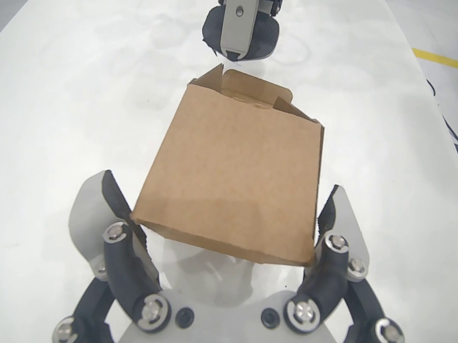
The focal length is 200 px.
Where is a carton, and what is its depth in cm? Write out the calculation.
Pixel: (234, 175)
Edges: (163, 139), (317, 197)
Size in pixels = √((317 − 163)² + (197 − 139)²) = 165 px
Real size ≈ 8.3 cm
Depth = focal length × real size / size in pixels = 200 × 8.3 / 165 = 10.1 cm
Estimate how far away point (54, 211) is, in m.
0.151
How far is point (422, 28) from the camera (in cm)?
148.3
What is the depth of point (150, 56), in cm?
22.3
